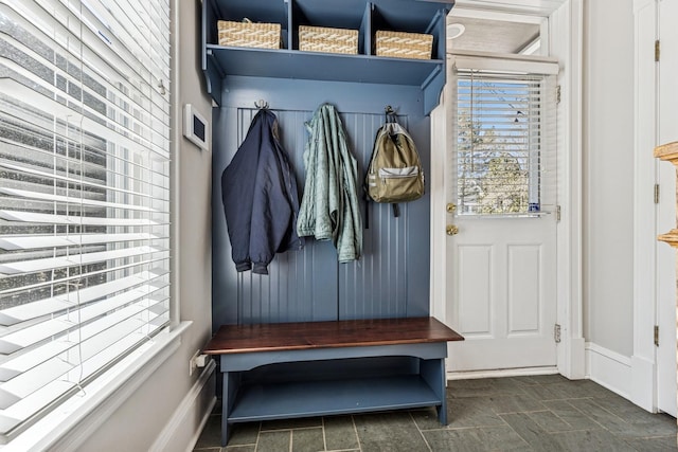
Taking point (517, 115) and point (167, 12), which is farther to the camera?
point (517, 115)

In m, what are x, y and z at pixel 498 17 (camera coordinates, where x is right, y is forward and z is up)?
(1.03, 2.18, 1.35)

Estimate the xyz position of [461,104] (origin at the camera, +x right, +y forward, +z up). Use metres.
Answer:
(0.77, 2.10, 0.76)

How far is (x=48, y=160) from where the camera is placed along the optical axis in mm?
775

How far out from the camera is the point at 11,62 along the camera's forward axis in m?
0.58

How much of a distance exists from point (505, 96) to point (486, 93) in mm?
134

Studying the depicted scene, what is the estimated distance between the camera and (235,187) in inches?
67.9

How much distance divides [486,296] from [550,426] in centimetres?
74

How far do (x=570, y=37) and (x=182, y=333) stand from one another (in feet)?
9.02

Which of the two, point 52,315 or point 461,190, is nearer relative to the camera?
point 52,315

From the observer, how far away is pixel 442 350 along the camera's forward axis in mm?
1616

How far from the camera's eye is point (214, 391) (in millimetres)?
1821

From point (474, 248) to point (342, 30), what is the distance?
147cm

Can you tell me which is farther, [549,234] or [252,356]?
[549,234]

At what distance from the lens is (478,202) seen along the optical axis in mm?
2123

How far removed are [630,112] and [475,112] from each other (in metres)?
0.81

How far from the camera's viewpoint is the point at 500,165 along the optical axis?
2141mm

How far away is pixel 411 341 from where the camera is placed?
1567 mm

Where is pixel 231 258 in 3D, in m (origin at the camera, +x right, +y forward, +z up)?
(-0.59, 1.83, -0.18)

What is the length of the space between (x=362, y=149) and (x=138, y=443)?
1.61m

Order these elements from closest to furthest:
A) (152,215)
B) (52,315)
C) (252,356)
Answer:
(52,315) → (152,215) → (252,356)

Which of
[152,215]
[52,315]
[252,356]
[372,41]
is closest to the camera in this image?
[52,315]

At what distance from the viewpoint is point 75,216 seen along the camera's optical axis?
83 cm
